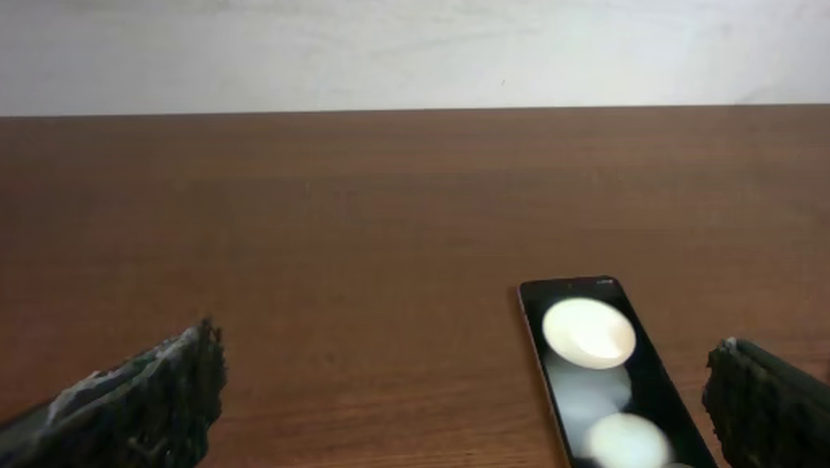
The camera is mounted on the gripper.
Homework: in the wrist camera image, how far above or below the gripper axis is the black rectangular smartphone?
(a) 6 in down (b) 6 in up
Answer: (a) 6 in down
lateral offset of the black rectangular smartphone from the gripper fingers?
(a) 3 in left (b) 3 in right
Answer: (b) 3 in right
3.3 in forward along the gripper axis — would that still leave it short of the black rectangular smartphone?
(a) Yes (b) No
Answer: (a) Yes
